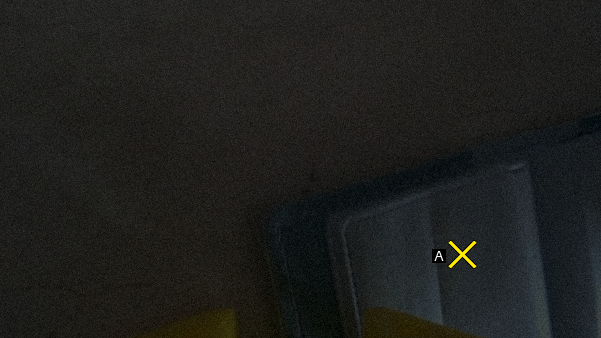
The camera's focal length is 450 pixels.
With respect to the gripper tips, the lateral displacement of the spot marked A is 3.9 cm to the right.
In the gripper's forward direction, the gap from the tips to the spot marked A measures 1.9 cm.
